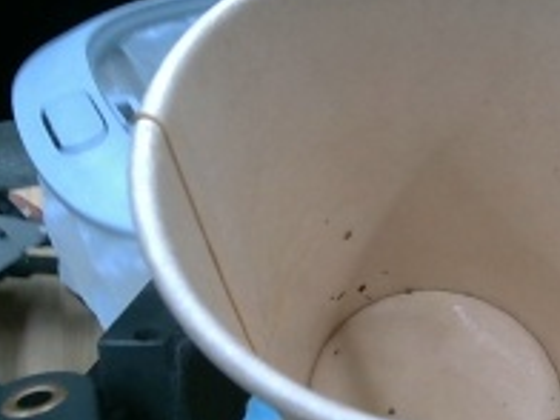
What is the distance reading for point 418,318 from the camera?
14.6cm

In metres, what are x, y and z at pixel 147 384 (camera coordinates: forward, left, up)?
(0.072, 0.014, -0.019)

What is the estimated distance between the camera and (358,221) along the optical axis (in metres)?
0.13

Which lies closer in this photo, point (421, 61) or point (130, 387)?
point (130, 387)

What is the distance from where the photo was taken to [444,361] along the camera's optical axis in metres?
0.14

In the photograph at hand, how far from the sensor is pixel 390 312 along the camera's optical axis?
0.486 feet

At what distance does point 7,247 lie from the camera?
41.9cm

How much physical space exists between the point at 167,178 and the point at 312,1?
0.110ft

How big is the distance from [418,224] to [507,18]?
55 millimetres

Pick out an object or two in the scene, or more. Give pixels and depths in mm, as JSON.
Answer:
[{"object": "cup", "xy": [481, 230], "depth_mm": 130}]

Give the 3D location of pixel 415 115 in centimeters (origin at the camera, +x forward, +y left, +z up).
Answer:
(10.5, -2.4, 1.6)

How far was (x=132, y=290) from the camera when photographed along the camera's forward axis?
0.834ft

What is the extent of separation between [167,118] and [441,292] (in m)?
0.10

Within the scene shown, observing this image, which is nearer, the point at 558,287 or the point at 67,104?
the point at 558,287

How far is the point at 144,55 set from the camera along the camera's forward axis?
365mm

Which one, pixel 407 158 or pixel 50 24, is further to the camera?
pixel 50 24

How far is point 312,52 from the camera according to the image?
0.294 ft

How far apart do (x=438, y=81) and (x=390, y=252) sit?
0.05 m
